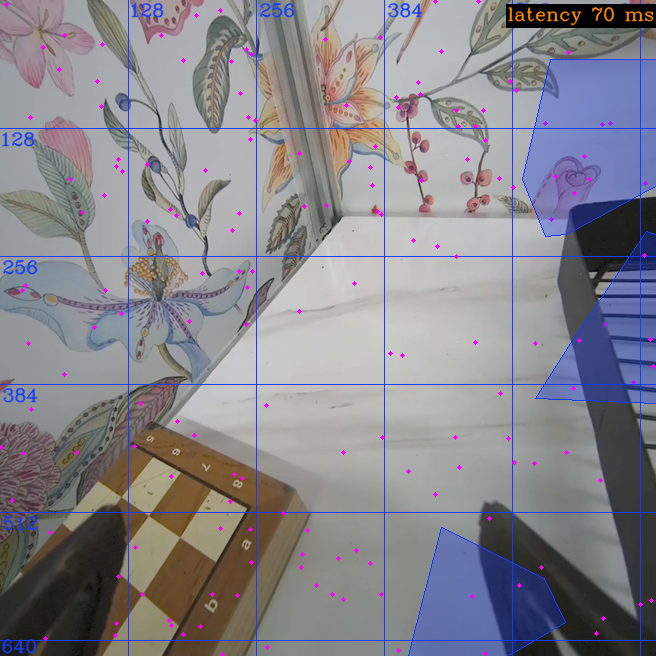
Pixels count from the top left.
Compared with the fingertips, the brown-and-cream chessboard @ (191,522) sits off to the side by 56 millimetres left.
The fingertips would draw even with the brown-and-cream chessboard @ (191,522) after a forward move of 66 millimetres.
